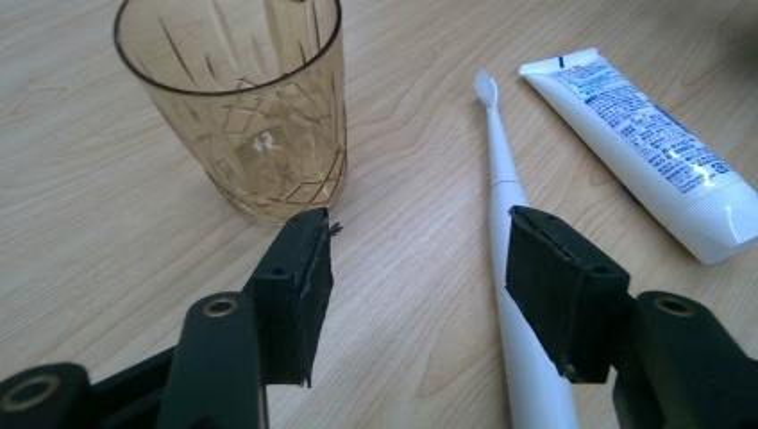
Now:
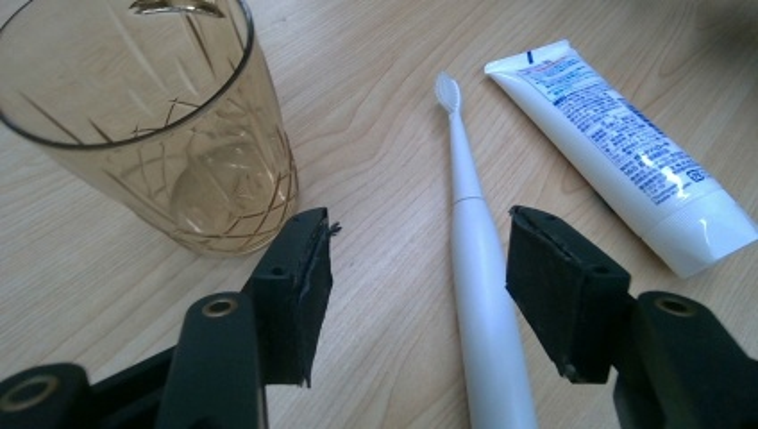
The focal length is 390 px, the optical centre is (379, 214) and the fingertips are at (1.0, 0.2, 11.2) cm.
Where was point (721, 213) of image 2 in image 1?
[744, 202]
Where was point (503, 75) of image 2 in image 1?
[537, 77]
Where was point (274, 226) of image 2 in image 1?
[325, 198]
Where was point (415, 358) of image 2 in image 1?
[453, 325]
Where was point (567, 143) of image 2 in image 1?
[597, 138]
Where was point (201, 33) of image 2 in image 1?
[278, 16]
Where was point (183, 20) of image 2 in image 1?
[264, 4]
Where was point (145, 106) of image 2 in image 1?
[217, 80]
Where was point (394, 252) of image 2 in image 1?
[434, 230]
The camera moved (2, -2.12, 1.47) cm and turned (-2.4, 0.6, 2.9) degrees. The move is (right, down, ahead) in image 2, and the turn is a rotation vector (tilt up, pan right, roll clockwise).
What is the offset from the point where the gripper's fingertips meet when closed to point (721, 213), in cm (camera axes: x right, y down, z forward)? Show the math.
In image 1: (744, 202)
Lens distortion: small
Corrected for the turn = (744, 202) rotated by (2.4, -0.6, -2.9) degrees = (736, 168)
Disparity in y = 168 - 213 = -45 px
Pixels from centre = 168 - 214 = -46 px
Depth = (focal length × move down - pixels from centre × move ahead) / disparity = (390 × (-2.12) - (-46) × 1.47) / (-45) = (-826.8 - (-67.62)) / (-45) = -759.18 / (-45) = 16.9 cm
Right of the camera ≈ 15.0 cm
Down from the camera ≈ 0.0 cm
From the fingertips = (right, down, depth) - fingertips = (15.0, 0.0, 16.9) - (1.0, 0.2, 11.2) = (14.0, -0.2, 5.7) cm
Between the fingers? no
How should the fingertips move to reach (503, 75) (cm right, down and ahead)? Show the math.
In image 1: (537, 77)
Lens distortion: small
Corrected for the turn = (537, 77) rotated by (2.4, -0.6, -2.9) degrees = (527, 51)
Disparity in x = 527 - 503 = 24 px
Pixels from centre = 527 - 379 = 148 px
Depth = (focal length × move right - pixels from centre × move ahead) / disparity = (390 × 2 - 148 × 1.47) / 24 = (780 - 217.56) / 24 = 562.44 / 24 = 23.4 cm
Right of the camera = (x - centre x) × depth / focal length = (503 - 379) × 23.4 / 390 = 7.4 cm
Down from the camera = (y - centre y) × depth / focal length = (75 - 214) × 23.4 / 390 = -8.3 cm
From the fingertips = (right, down, depth) - fingertips = (7.4, -8.3, 23.4) - (1.0, 0.2, 11.2) = (6.4, -8.5, 12.2) cm
Between the fingers? no
